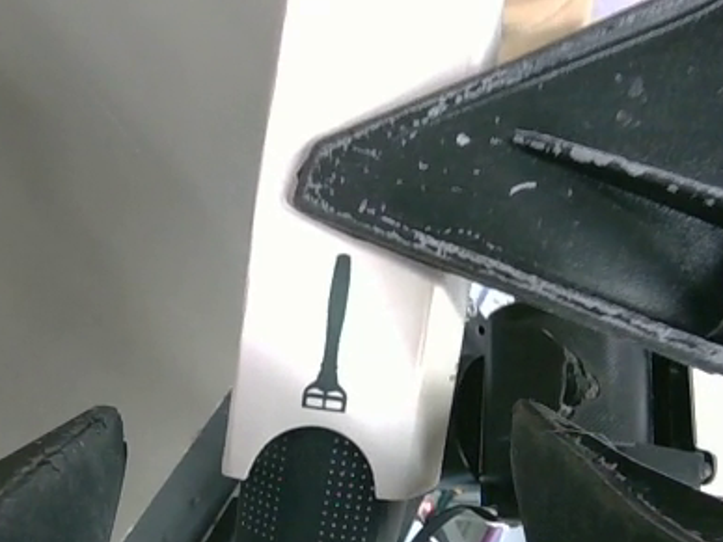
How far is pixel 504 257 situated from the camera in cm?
12.1

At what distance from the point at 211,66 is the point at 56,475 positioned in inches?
10.56

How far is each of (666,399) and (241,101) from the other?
227mm

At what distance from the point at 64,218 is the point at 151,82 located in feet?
0.26

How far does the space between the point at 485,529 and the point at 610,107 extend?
0.34 m

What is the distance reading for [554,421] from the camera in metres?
0.13

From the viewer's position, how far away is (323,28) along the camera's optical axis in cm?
13.1

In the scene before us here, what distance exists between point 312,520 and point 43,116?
0.22 metres

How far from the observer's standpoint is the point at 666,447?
267 millimetres

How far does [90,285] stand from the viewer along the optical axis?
0.28m

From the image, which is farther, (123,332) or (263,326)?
(123,332)

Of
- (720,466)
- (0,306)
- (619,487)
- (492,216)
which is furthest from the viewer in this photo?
(720,466)

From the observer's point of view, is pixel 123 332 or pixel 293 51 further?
pixel 123 332

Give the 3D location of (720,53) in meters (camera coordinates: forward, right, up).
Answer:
(0.119, 0.055, 0.033)

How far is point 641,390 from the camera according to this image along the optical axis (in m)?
0.27

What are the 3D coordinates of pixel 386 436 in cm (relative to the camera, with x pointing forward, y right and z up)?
(12.7, 0.4, -2.9)

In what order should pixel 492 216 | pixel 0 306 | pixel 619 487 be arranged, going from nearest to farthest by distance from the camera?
pixel 619 487 < pixel 492 216 < pixel 0 306

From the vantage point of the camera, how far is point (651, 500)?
94 millimetres

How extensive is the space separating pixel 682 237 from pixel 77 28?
26.1 centimetres

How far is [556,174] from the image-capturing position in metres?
0.12

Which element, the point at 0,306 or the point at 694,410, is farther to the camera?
the point at 694,410

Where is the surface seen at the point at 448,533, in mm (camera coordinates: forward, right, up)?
(392, 47, -144)

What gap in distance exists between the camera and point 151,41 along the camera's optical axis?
32.1 centimetres
